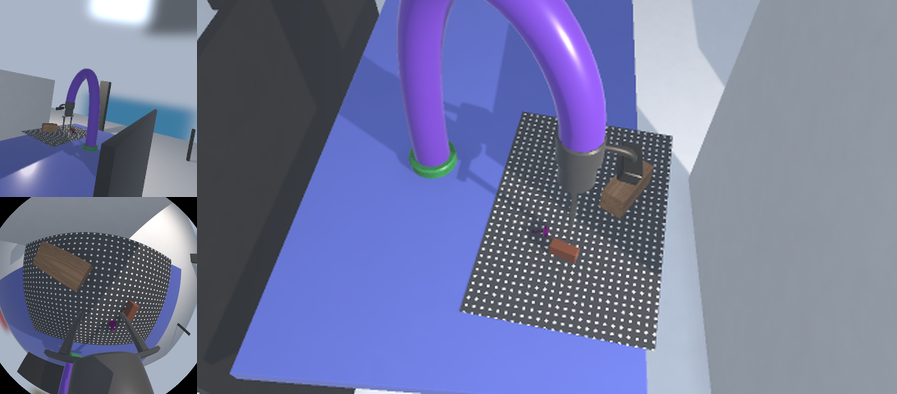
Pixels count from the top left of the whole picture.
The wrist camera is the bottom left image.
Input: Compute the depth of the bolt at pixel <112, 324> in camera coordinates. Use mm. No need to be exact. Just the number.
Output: 166
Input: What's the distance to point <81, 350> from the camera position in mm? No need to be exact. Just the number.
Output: 225
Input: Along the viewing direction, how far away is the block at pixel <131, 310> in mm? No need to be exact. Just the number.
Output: 144
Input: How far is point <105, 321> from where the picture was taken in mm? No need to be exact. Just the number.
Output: 182
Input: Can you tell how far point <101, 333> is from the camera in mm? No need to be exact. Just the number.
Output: 195
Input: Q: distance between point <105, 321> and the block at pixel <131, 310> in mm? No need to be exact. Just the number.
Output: 74
